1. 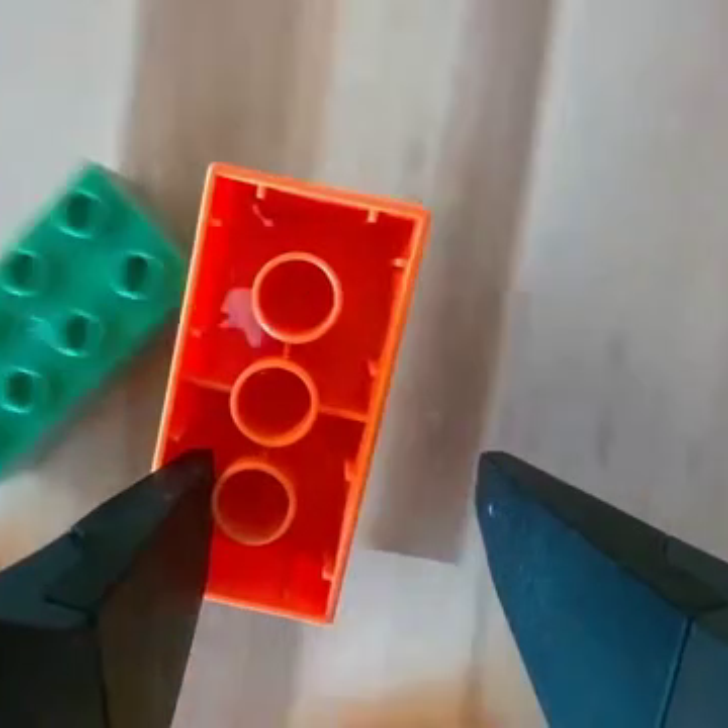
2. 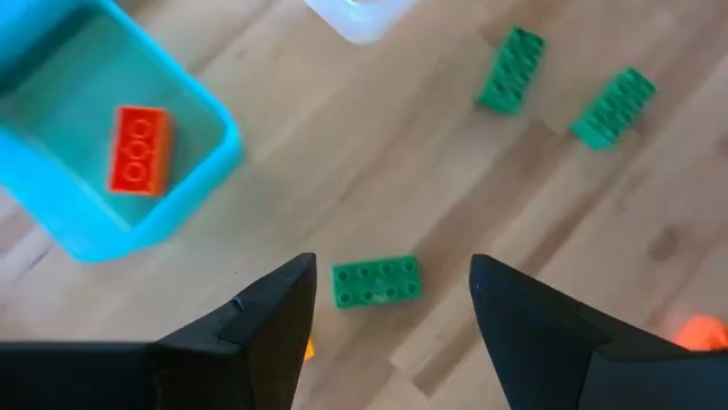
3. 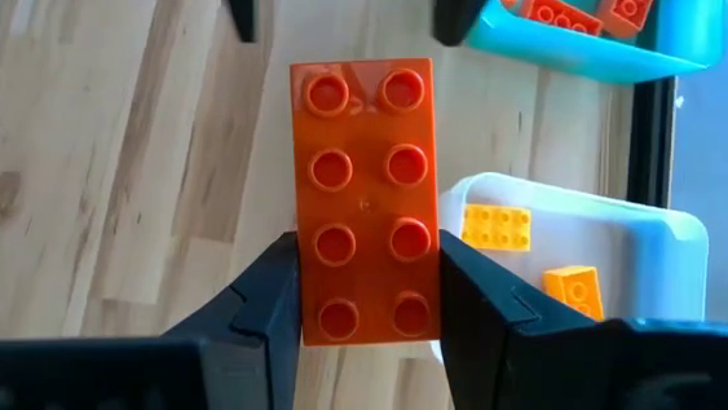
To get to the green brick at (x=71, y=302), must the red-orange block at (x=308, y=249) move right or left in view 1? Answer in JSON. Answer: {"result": "left"}
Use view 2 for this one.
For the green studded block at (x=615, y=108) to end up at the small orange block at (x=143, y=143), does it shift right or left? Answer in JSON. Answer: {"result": "left"}
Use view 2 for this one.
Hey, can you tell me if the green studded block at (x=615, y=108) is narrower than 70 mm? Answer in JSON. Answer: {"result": true}
